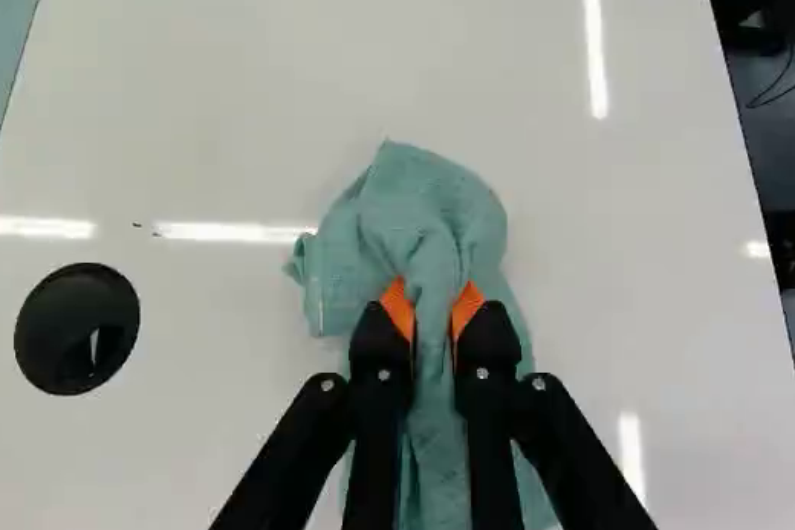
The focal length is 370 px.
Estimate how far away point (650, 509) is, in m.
0.229
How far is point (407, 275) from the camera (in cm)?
14.6
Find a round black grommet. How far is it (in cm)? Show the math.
Pixel: (77, 329)
Endpoints: (77, 263), (77, 394)
Size in pixels = 394 − 263 = 131 px
Physical size ≈ 9.1 cm
Distance from the camera = focal length × physical size ÷ size in pixels = 370 × 9.1 ÷ 131 = 25.7 cm
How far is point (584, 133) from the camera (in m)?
0.289
